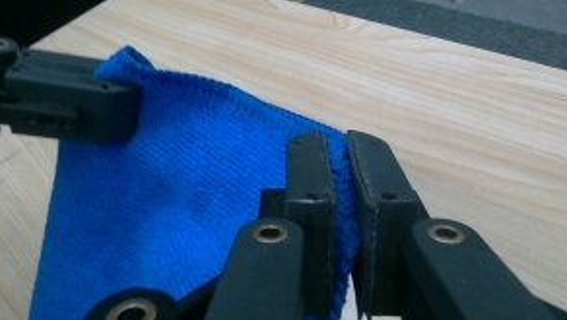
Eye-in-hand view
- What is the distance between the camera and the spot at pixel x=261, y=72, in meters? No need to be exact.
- Roughly 0.35 m.
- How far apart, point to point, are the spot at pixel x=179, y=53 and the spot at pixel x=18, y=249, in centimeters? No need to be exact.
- Roughly 21 cm.
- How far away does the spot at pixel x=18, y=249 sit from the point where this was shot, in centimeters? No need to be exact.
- Roughly 28 cm.
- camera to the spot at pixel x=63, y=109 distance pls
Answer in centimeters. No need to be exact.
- Roughly 14 cm.
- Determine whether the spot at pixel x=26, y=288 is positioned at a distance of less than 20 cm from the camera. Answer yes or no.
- No.
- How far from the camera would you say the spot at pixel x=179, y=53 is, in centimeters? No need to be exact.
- Roughly 40 cm.
